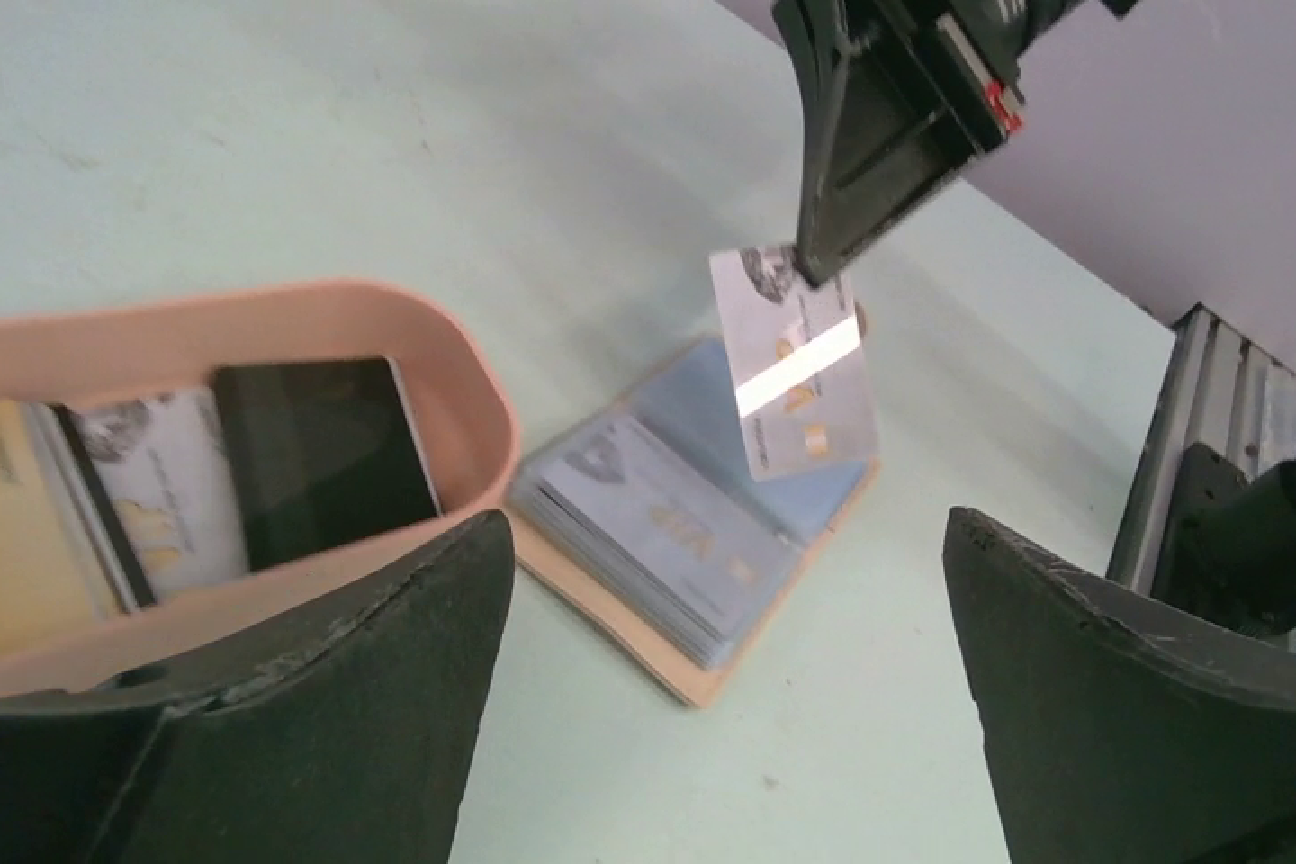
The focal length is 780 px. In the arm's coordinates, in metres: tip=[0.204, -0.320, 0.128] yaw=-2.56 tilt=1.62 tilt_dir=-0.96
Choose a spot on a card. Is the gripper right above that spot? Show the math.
Card: pixel (787, 323)
Spot straight below the gripper: (578, 751)
Gap right in the picture ≈ 0.042 m
Gap up in the picture ≈ 0.139 m
Picture right, in the arm's axes = (cos(yaw), sin(yaw)) = (cos(-2.56), sin(-2.56)) = (-0.836, -0.549)
Picture up, in the arm's axes = (-sin(yaw), cos(yaw)) = (0.549, -0.836)
Move = gap right * picture right + gap up * picture up = 0.042 * (-0.836, -0.549) + 0.139 * (0.549, -0.836) = (0.041, -0.139) m
New position = tip + move = (0.204, -0.320) + (0.041, -0.139) = (0.245, -0.459) m
Distance to move = sqrt(0.041^2 + (-0.139)^2) = 0.145 m
Lined up (within 0.02 m)? 0.145 >= 0.02, so no
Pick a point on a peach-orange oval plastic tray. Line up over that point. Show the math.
Peach-orange oval plastic tray: pixel (89, 359)
Spot straight below the gripper: (578, 751)
Gap right in the picture ≈ -0.166 m
Gap up in the picture ≈ 0.081 m
Picture right, in the arm's axes = (cos(yaw), sin(yaw)) = (cos(-2.56), sin(-2.56)) = (-0.836, -0.549)
Picture up, in the arm's axes = (-sin(yaw), cos(yaw)) = (0.549, -0.836)
Move = gap right * picture right + gap up * picture up = -0.166 * (-0.836, -0.549) + 0.081 * (0.549, -0.836) = (0.183, 0.023) m
New position = tip + move = (0.204, -0.320) + (0.183, 0.023) = (0.387, -0.297) m
Distance to move = sqrt(0.183^2 + 0.023^2) = 0.184 m
Already lined up (within 0.02 m)? 0.184 >= 0.02, so no
